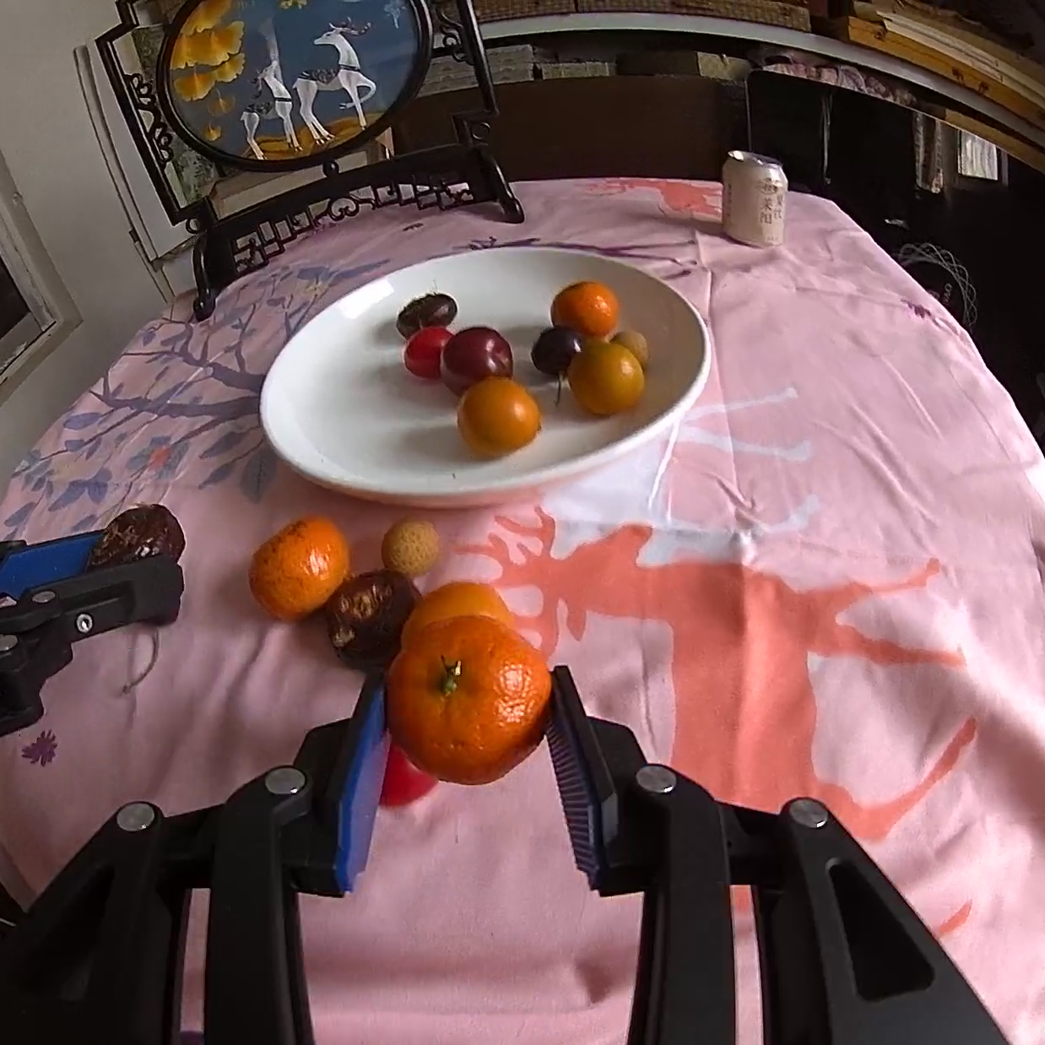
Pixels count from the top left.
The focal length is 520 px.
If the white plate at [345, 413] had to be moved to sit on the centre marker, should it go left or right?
Right
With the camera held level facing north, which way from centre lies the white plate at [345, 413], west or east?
West
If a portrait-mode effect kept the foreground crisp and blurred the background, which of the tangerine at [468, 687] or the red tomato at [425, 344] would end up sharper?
The tangerine
